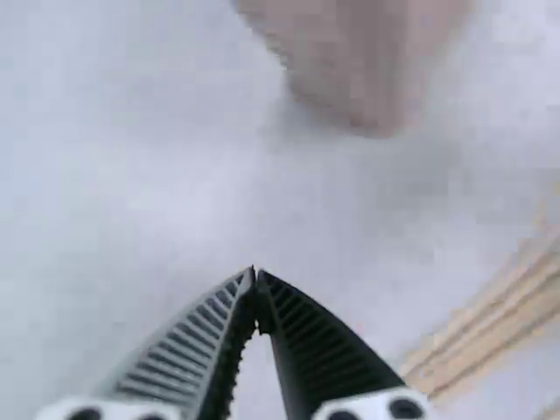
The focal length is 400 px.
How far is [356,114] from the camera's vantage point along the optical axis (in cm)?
18.6

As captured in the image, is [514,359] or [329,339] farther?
[514,359]

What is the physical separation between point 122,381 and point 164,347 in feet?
0.041

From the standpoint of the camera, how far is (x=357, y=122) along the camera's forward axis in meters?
0.196

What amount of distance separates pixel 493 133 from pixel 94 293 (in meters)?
0.231

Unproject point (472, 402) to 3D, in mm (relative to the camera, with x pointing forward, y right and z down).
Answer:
(192, 97, 95)

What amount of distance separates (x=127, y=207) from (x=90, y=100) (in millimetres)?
67

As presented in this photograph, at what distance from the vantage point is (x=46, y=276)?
0.793 ft

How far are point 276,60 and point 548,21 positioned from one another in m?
0.129

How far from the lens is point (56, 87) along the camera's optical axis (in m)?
0.238

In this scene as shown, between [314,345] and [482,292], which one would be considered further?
[482,292]

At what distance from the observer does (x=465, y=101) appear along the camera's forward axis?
191mm

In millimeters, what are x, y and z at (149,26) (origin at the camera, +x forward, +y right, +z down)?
(225, -69, -101)

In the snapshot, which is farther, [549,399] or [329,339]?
[549,399]

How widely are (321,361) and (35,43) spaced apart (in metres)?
0.252

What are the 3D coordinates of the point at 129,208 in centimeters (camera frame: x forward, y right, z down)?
(22.8, -8.1, 0.2)

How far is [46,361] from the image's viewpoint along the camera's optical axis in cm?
24.4

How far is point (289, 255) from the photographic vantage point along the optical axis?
20.9 cm

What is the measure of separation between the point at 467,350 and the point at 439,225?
0.201ft

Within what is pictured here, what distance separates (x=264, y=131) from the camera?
211mm

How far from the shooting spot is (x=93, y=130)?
0.233 m
